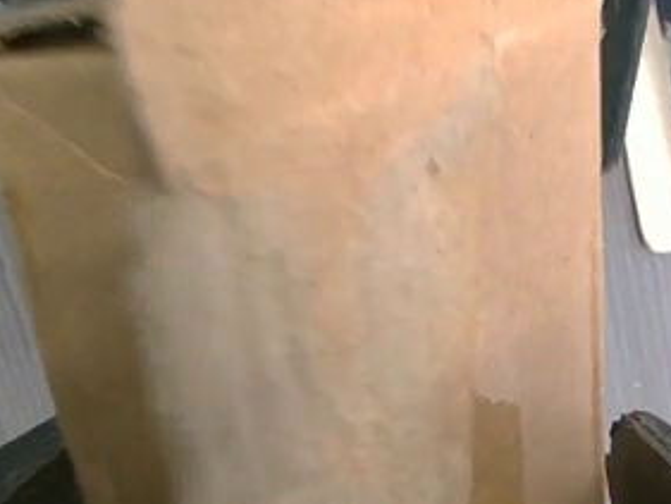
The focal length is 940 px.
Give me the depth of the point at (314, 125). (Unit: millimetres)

74 mm

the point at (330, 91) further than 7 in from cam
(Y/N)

N

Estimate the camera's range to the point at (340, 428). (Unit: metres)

0.079 m

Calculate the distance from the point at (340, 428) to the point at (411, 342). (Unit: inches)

0.4 in

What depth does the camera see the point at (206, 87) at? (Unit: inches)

2.7 in

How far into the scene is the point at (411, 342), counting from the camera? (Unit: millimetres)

83 mm

